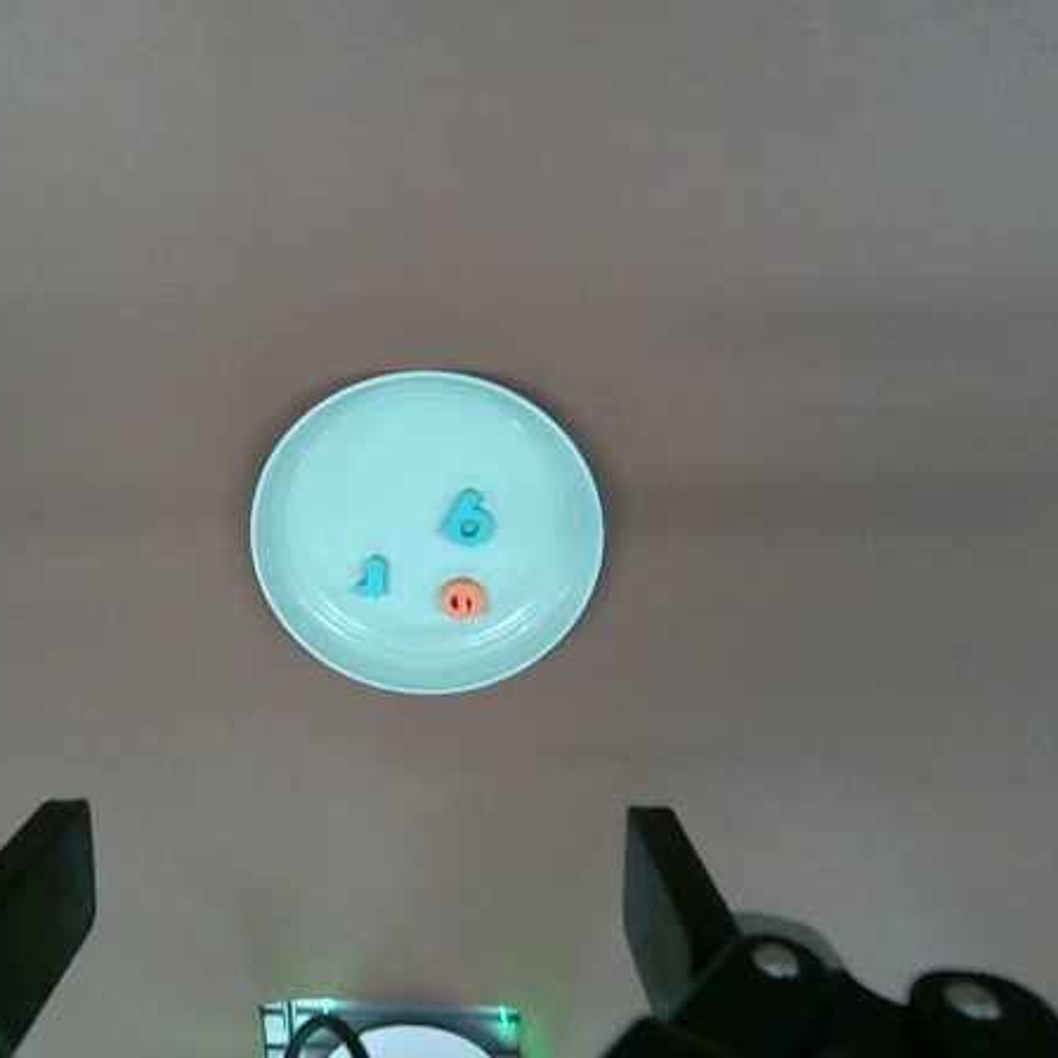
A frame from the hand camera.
For the round mint-green plate at (367, 520), the width is 19.7 cm.
In this image, the depth of the round mint-green plate at (367, 520) is roughly 53.1 cm.
